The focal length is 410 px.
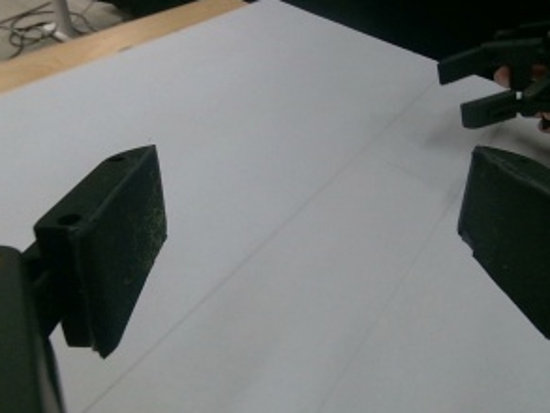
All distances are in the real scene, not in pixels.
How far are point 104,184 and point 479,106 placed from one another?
309mm

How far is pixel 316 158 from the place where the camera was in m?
0.363

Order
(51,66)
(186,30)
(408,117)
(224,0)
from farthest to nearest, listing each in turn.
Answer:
1. (224,0)
2. (186,30)
3. (51,66)
4. (408,117)

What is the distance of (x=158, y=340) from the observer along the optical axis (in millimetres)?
232

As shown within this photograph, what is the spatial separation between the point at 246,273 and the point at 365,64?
1.152 feet

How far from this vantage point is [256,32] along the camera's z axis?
541mm

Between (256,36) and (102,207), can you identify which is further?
(256,36)

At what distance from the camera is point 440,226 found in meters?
0.318

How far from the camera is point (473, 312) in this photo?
26.4cm

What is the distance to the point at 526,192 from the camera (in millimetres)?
83

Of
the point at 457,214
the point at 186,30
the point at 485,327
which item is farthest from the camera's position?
the point at 186,30

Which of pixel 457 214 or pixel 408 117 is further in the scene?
pixel 408 117

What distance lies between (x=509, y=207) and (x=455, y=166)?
313 mm

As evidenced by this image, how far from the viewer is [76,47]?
513 mm

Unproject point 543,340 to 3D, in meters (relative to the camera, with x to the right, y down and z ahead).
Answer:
(0.171, 0.085, 0.252)

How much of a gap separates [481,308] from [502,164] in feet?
0.692

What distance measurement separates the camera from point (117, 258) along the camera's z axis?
0.269ft

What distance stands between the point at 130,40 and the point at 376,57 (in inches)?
12.80

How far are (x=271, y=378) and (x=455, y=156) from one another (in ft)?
0.917

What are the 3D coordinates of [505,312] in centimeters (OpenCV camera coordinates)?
(15.4, 7.1, 26.6)

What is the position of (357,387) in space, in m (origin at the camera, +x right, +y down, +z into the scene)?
(0.046, 0.100, 0.223)

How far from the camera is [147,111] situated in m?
0.387
